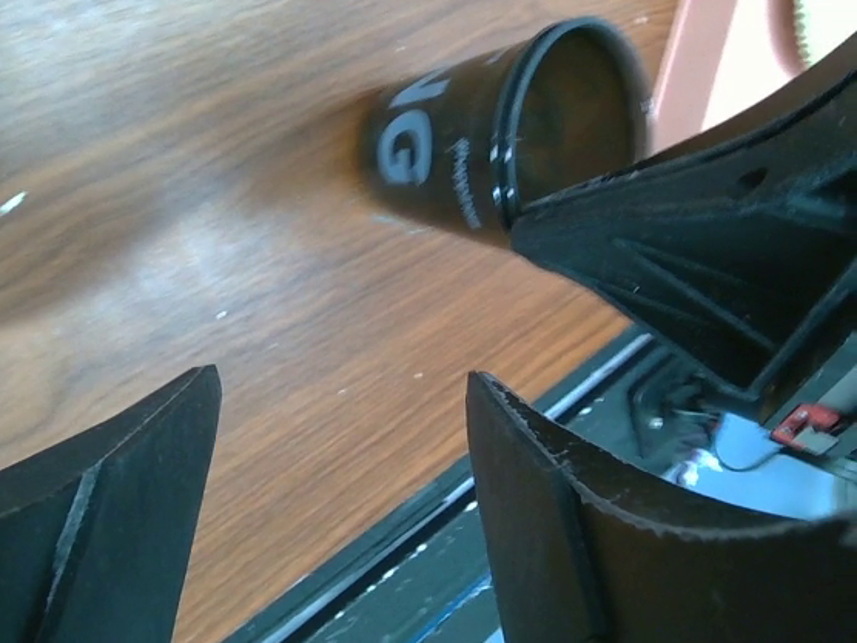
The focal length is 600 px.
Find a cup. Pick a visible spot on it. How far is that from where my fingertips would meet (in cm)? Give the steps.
Where the fingertips would meet: at (340, 378), depth ≈ 14.8 cm
Cup: at (475, 139), depth ≈ 19.9 cm
Ahead = object depth − fingertip depth = 19.9 − 14.8 = 5.1 cm
Right of the fingertips ≈ 4.2 cm
Down from the fingertips ≈ -7.1 cm
Straight-line distance = √(ahead² + right² + down²) = √(5.1² + 4.2² + (-7.1)²) = 9.7 cm
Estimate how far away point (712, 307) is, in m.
0.151
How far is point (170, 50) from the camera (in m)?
0.221
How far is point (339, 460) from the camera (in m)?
0.311
